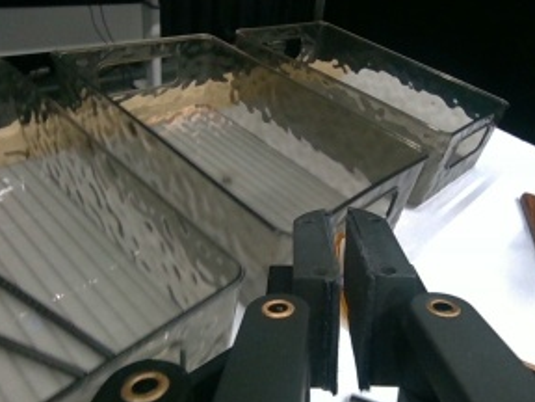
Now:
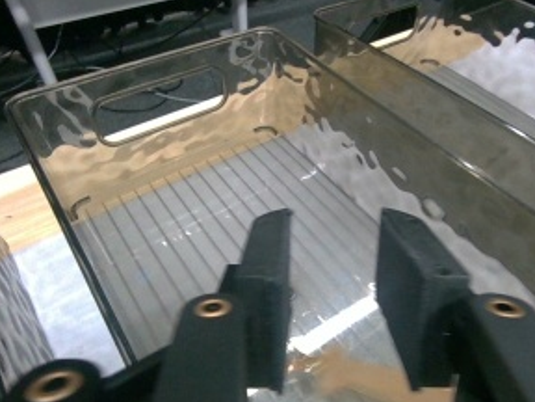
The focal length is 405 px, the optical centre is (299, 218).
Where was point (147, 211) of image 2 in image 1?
hidden
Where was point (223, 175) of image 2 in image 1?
[177, 128]
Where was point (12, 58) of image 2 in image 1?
out of view
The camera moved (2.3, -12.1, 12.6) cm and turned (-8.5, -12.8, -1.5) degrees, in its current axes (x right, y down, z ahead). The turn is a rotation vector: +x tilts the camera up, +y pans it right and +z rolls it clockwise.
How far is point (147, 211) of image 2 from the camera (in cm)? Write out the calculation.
Same point in image 1: hidden, so can't triangulate
Estimated depth ≈ 24.5 cm
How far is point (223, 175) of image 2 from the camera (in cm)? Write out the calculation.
Same point in image 1: (177, 128)
Lens distortion: small
Corrected for the turn = (177, 128) rotated by (8.5, 12.8, 1.5) degrees = (271, 65)
Disparity in y = 65 - 175 = -110 px
Pixels from centre = 65 - 218 = -153 px
Depth = (focal length · move down - pixels from centre · move ahead) / disparity = (405 · (-12.1) - (-153) · 12.6) / (-110) = (-4900.5 - (-1927.8)) / (-110) = -2972.7 / (-110) = 27.0 cm
